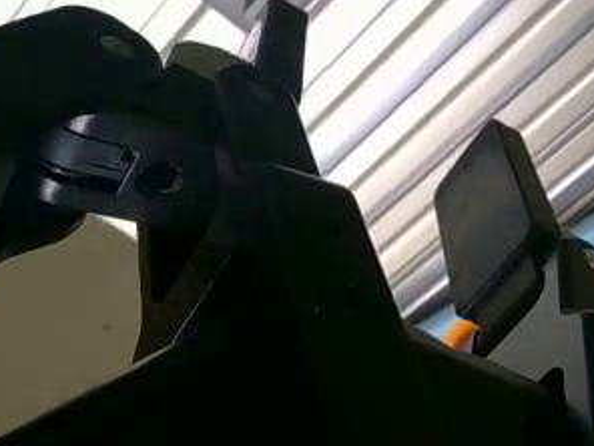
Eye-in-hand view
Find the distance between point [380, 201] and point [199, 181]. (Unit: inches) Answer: 12.7 in.
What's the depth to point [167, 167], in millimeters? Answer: 103 mm.
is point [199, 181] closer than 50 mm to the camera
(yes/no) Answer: No.
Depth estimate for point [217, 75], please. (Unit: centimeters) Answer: 11.5 cm.
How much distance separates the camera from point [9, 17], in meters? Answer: 0.368 m.
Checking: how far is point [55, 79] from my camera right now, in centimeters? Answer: 9.6 cm.
